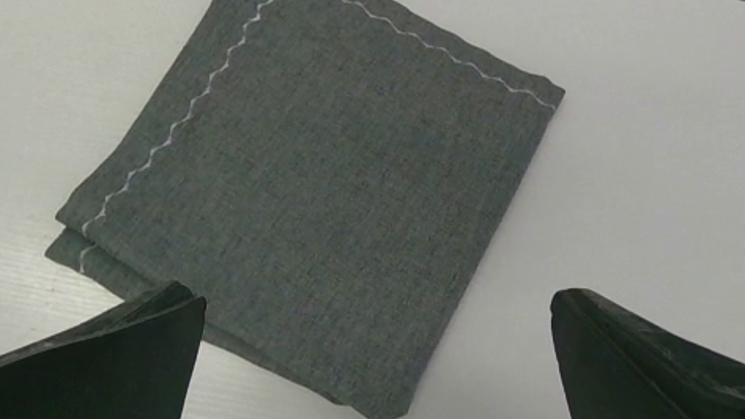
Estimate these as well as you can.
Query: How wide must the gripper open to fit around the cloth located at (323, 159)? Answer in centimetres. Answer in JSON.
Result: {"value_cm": 24}
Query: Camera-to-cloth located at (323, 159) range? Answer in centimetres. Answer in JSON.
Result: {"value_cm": 42}
